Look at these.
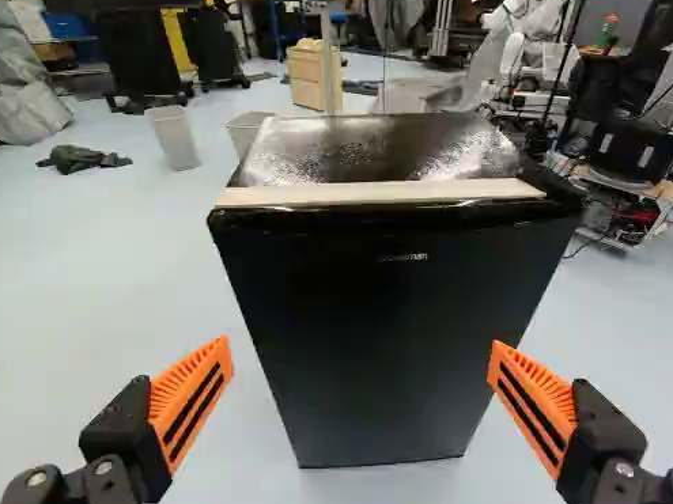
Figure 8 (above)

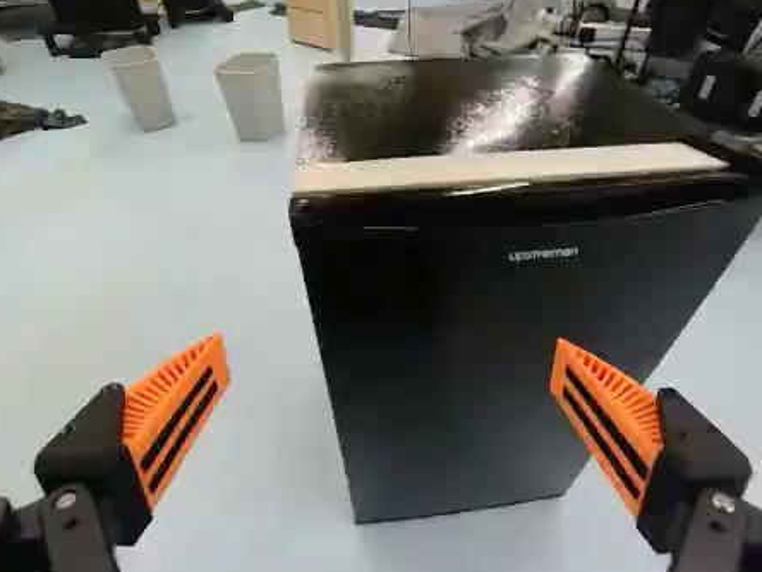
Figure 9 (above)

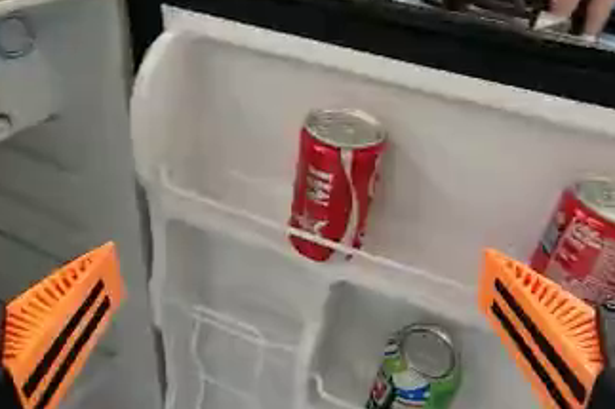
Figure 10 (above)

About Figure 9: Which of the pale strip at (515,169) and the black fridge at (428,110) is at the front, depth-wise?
The pale strip
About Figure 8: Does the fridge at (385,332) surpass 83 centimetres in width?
No
